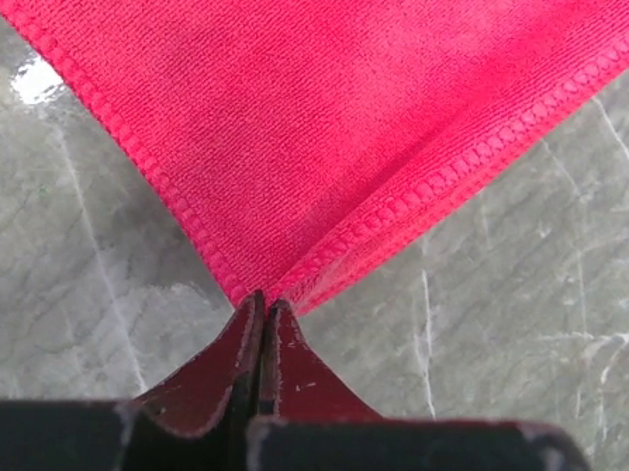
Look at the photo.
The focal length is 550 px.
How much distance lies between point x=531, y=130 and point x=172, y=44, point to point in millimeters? 109 millimeters
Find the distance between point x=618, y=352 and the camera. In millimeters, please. 237 millimeters
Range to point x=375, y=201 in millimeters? 165 millimeters
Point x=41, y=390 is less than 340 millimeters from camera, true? yes
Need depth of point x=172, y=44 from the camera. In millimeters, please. 149 millimeters
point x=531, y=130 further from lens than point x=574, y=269 no
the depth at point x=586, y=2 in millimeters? 170 millimeters
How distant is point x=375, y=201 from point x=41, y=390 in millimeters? 127 millimeters
